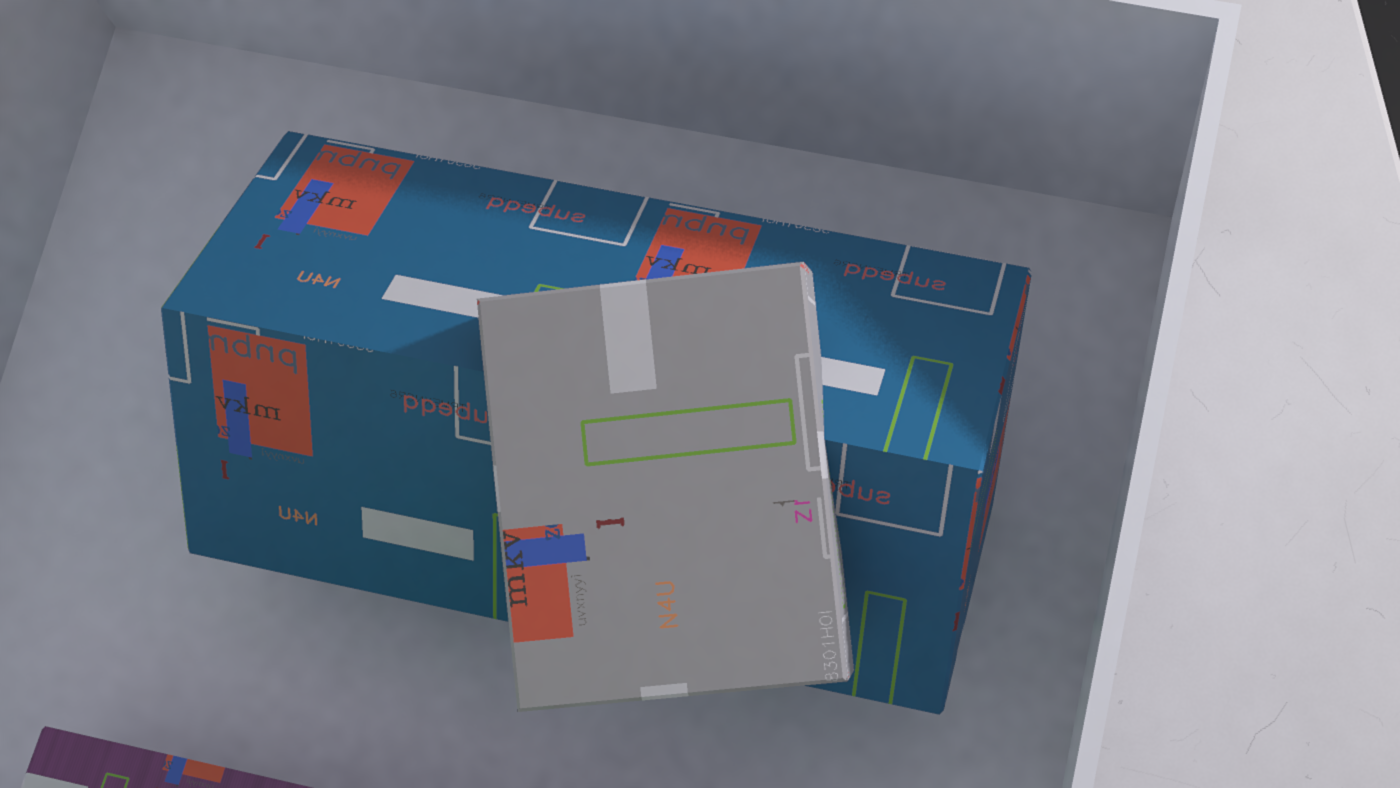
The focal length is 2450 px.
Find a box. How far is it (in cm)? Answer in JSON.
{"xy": [664, 488], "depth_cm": 50.9}
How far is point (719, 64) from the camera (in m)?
0.603
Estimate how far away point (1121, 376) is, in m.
0.618
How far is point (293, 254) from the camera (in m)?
0.555
